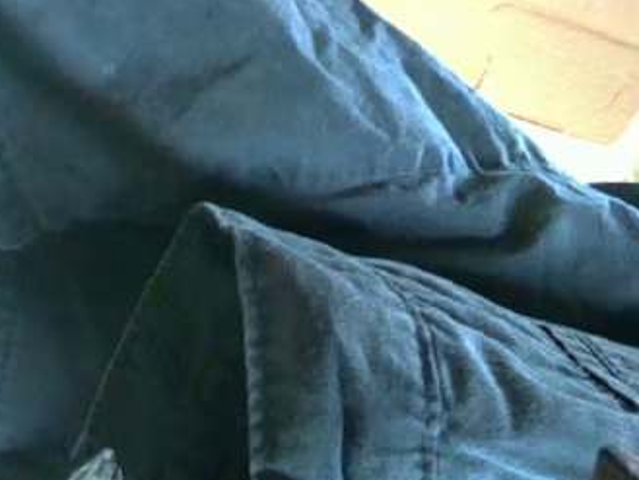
The camera depth at the surface at (305, 74) is 19 centimeters.
In this photo, of the surface at (187, 341) and the surface at (599, 92), the more distant one is the surface at (599, 92).
Between the surface at (80, 399) and the surface at (628, 6), the one closer to the camera is the surface at (80, 399).
Seen from the camera, the surface at (269, 362) lies at a depth of 14 centimeters.
The surface at (63, 274) has a depth from the camera of 20 centimeters.
